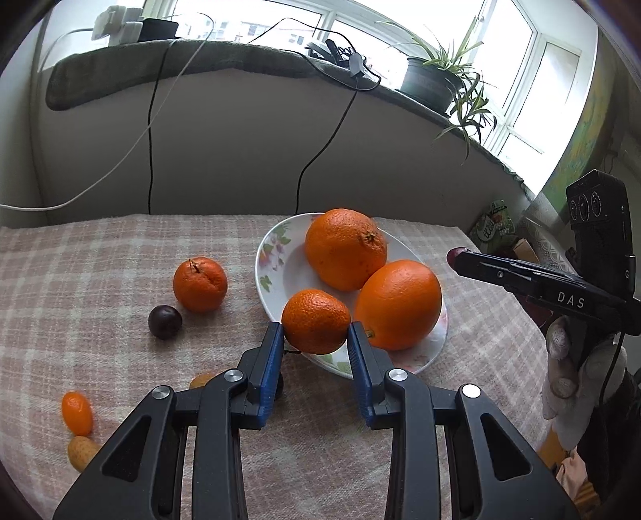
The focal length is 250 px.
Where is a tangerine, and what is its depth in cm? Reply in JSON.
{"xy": [316, 321], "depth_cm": 11.4}
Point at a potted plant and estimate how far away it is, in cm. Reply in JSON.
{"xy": [433, 80], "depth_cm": 38.2}
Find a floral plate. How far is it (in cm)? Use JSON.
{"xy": [272, 256], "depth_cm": 19.8}
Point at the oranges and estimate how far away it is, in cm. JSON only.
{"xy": [345, 248], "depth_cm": 19.0}
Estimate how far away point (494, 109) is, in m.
1.247
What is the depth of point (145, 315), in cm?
15.0
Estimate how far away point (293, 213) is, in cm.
45.0
